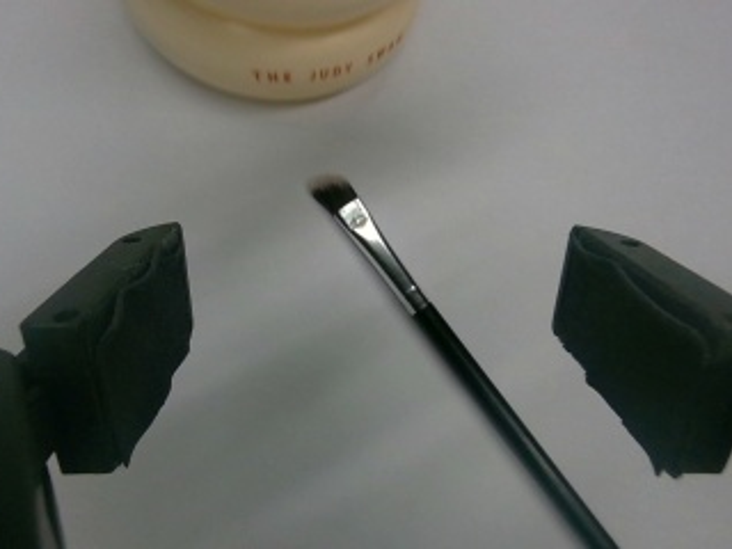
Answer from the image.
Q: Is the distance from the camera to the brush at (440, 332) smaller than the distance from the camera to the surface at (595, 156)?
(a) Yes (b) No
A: a
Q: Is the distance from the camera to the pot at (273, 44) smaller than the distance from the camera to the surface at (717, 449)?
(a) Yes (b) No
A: b
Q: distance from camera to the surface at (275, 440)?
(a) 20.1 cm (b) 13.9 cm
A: b
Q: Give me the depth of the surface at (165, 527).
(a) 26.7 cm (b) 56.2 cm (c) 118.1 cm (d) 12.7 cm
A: d
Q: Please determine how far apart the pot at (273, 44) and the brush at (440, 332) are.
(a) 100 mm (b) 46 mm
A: a
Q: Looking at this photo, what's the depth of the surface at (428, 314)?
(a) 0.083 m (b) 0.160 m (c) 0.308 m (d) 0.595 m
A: b
